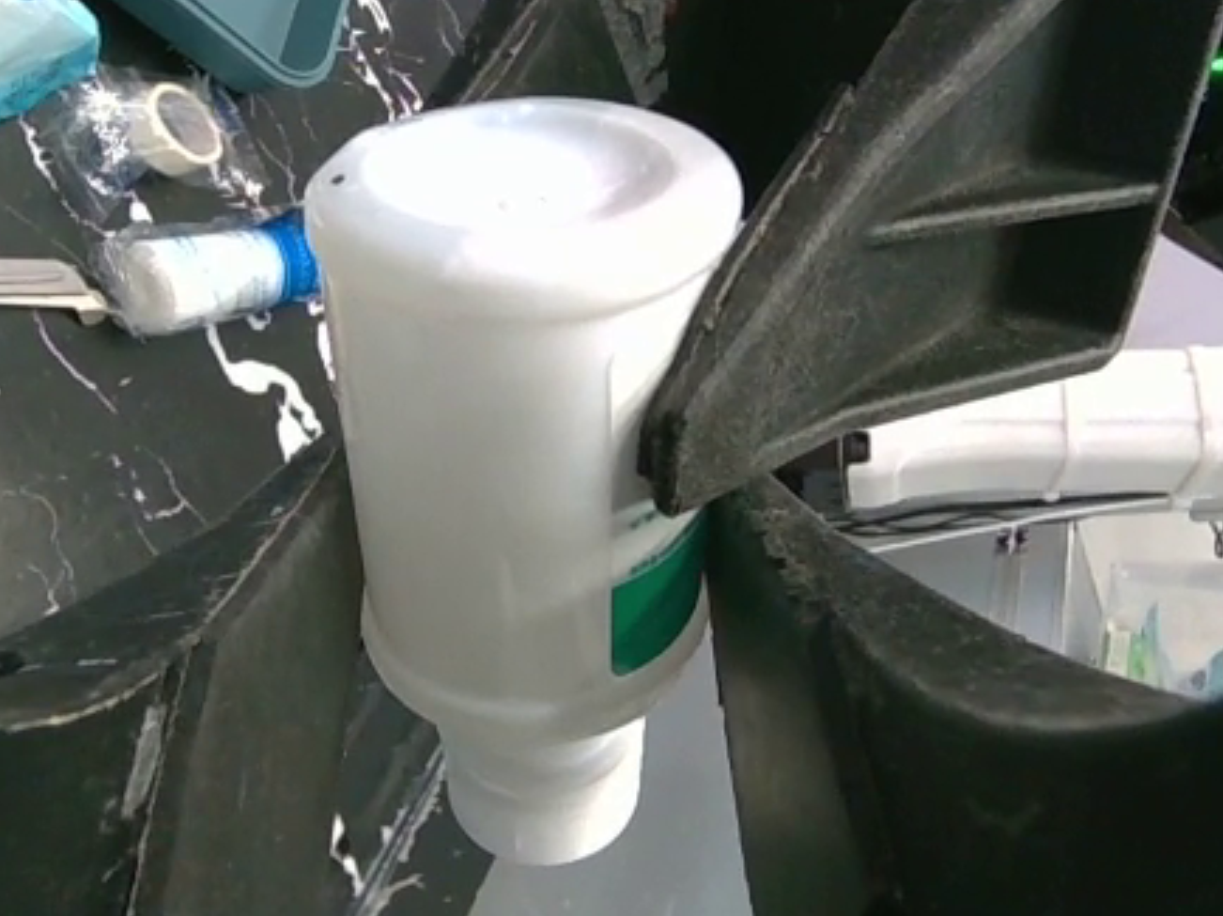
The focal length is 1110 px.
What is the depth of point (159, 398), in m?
0.359
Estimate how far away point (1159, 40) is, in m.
0.134
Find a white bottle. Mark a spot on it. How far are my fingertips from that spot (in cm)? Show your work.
Where the fingertips would meet: pixel (535, 467), depth: about 14.9 cm
White bottle: pixel (517, 249), depth: about 9.8 cm
Forward = object depth - fingertip depth = 9.8 - 14.9 = -5.1 cm
Right of the fingertips: about -0.1 cm
Down from the fingertips: about -2.6 cm
Total distance = sqrt(forward^2 + right^2 + down^2) = sqrt((-5.1)^2 + (-0.1)^2 + (-2.6)^2) = 5.7 cm
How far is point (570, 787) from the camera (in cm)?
13.7
